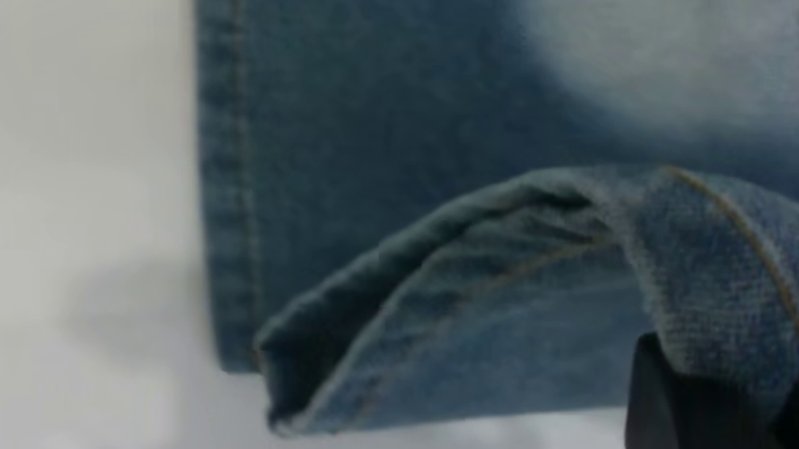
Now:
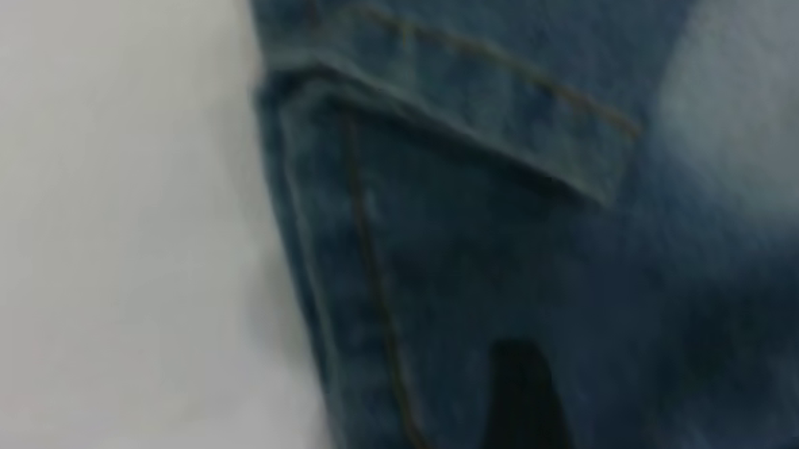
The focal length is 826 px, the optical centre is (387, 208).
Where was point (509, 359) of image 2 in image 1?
on the gripper
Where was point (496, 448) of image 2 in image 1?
on the gripper
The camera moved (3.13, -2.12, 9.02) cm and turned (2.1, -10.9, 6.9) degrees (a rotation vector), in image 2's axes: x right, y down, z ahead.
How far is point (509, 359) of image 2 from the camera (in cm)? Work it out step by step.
Match in image 1: it moves with the camera, so can't triangulate
Depth ≈ 11.8 cm
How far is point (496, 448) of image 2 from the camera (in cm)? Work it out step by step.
Match in image 1: it moves with the camera, so can't triangulate
Depth ≈ 9.5 cm
